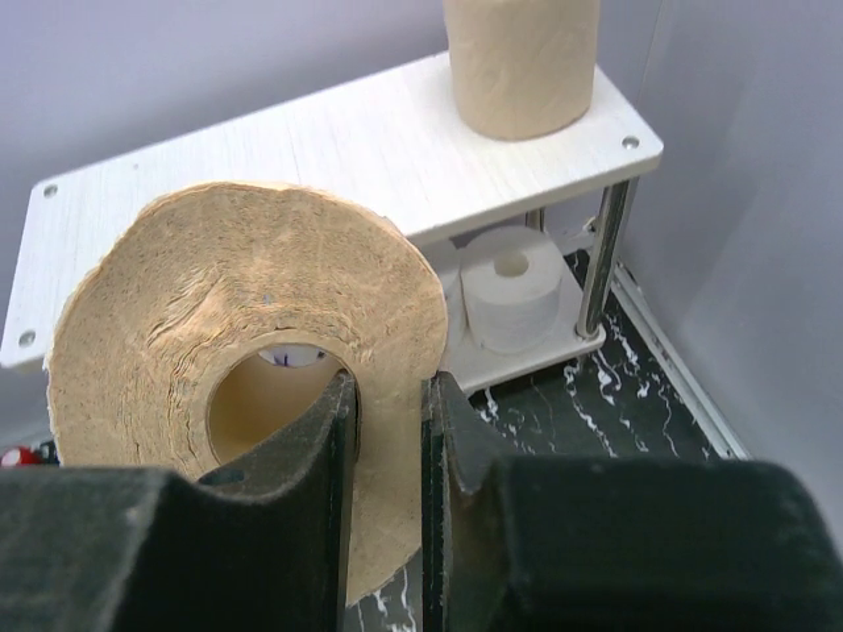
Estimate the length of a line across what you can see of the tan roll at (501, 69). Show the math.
Actual span ~ 10.0 cm
Endpoints: (452, 69), (593, 69)
Apparent span = 593 - 452 = 141 px
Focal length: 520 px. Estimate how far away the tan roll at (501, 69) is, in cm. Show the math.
Distance from the camera = focal length * actual span / apparent span = 520 * 10.0 / 141 = 36.9 cm
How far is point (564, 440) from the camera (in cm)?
62.0
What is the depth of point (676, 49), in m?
0.51
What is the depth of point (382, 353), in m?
0.14
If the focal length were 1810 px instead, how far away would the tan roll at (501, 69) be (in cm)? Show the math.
Distance from the camera = focal length * actual span / apparent span = 1810 * 10.0 / 141 = 128.4 cm
